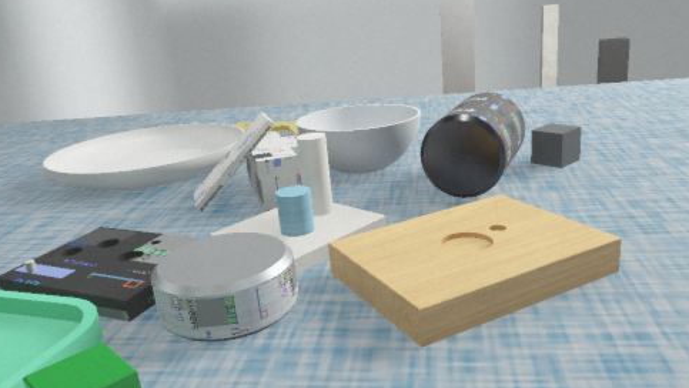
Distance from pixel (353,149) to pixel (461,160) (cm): 11.8 cm
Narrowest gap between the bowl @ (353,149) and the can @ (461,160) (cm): 3.1 cm
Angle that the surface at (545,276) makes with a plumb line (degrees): 0 deg
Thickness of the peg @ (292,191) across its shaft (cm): 2.6 cm
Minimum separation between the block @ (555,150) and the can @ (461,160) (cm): 1.1 cm
